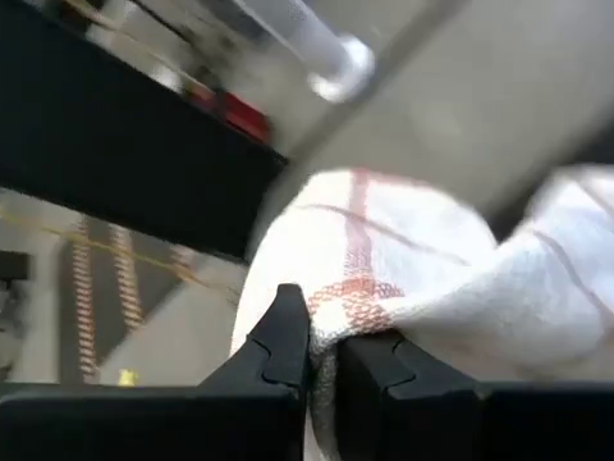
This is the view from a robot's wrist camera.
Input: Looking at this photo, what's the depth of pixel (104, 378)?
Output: Around 2.46 meters
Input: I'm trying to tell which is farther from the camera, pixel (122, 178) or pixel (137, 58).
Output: Pixel (137, 58)
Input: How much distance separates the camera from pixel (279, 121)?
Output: Around 2.10 meters
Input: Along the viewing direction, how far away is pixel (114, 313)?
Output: Around 2.59 meters
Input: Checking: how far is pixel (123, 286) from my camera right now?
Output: Around 2.61 meters
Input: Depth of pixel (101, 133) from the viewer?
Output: Around 1.34 meters
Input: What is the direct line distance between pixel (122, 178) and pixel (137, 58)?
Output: Around 1.93 meters
